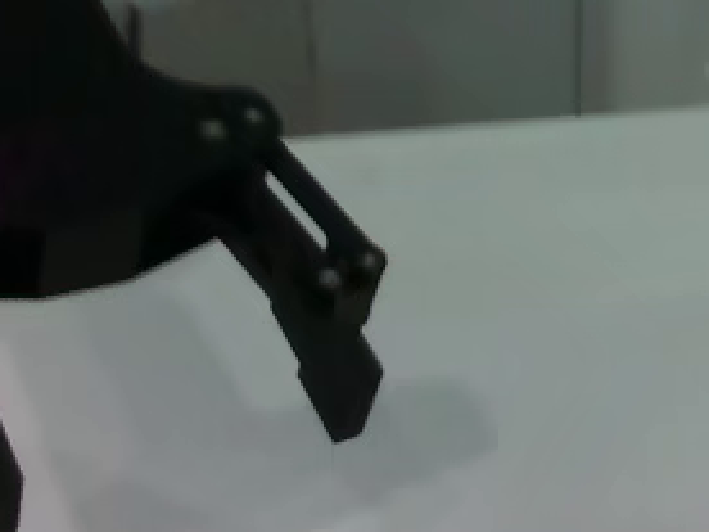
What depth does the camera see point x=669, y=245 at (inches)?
Depth: 23.7 inches.

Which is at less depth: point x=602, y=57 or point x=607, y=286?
Pretty sure it's point x=607, y=286.

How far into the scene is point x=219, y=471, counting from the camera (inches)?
That's 19.0 inches.

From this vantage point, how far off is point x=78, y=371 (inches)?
I'd estimate 21.2 inches.

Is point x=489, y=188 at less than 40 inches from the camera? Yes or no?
Yes

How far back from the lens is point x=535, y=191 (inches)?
About 25.5 inches.

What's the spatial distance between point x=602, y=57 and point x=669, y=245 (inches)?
Looks like 50.8 inches.

